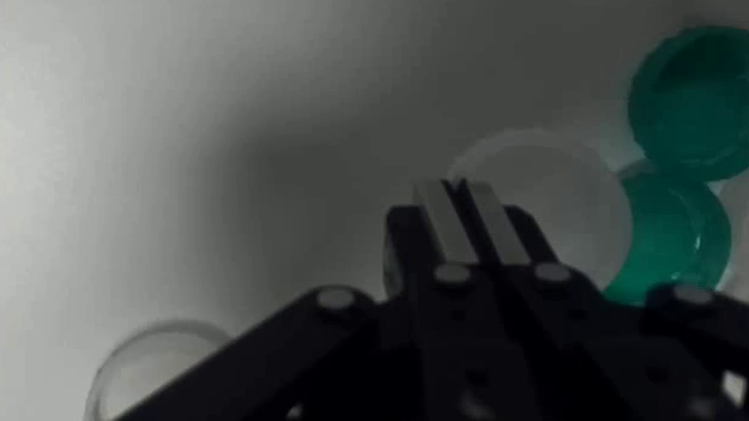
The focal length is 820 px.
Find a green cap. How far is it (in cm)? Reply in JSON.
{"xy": [710, 83], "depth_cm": 22.1}
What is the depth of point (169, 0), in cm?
19.2
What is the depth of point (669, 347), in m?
0.10
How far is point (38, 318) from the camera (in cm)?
20.2
